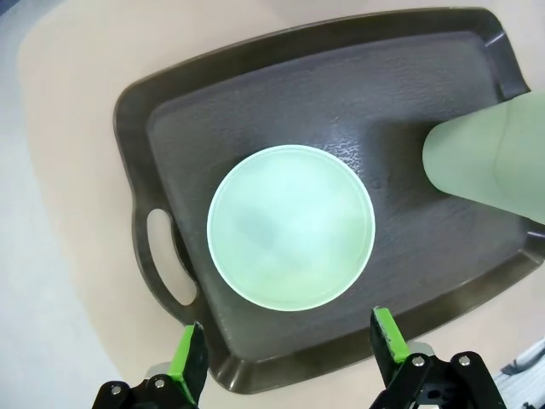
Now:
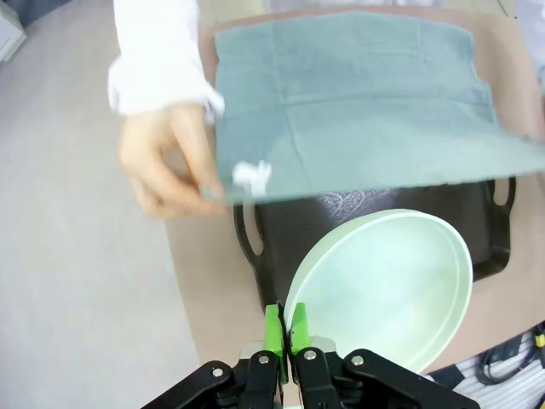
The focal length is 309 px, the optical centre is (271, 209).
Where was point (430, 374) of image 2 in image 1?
hidden
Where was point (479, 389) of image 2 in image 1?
[504, 381]
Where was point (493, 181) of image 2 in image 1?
hidden
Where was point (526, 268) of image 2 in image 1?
out of view
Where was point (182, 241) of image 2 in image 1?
[91, 289]
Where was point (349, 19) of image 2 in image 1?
out of view
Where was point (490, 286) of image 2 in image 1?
[524, 283]
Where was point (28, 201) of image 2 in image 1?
out of view
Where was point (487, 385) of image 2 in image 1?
[513, 375]
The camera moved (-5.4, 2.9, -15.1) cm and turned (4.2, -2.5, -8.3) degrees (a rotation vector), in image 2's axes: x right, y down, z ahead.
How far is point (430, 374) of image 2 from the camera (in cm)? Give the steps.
Same point in image 1: hidden, so can't triangulate
Depth by eye ~ 55.8 cm
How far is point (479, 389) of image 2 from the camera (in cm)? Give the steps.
Same point in image 1: (504, 381)
Lens distortion: too large to triangulate
Depth by eye ~ 57.1 cm
